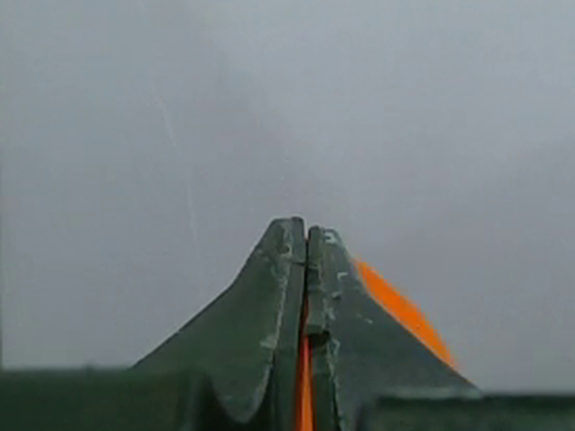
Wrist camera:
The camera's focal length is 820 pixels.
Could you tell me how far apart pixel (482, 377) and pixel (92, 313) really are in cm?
45.1 centimeters
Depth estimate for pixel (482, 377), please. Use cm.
96.2 centimeters
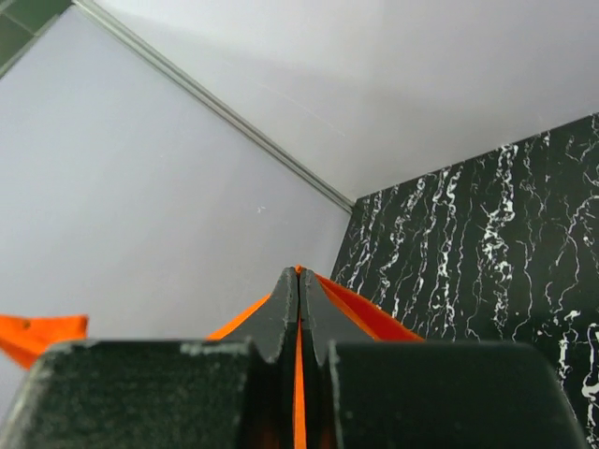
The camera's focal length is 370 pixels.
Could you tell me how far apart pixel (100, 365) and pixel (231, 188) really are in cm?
102.7 centimeters
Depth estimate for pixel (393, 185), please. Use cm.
110.7 centimeters
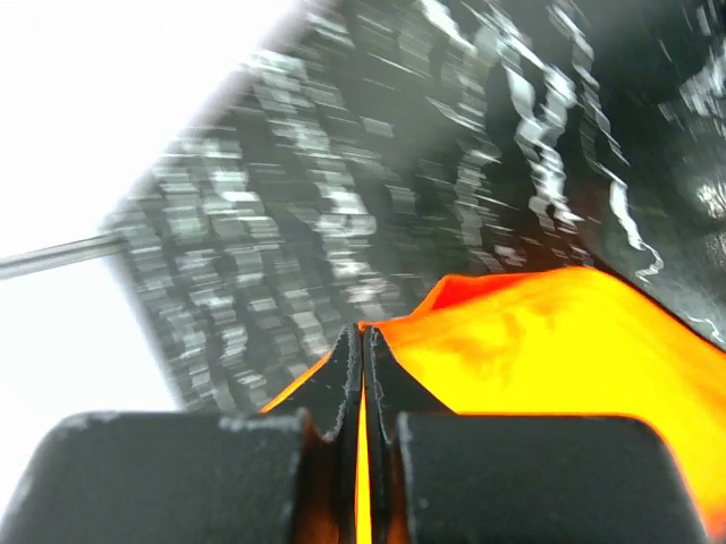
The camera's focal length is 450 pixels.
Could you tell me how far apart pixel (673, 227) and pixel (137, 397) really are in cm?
82.9 centimeters
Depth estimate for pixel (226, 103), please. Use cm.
49.7 centimeters
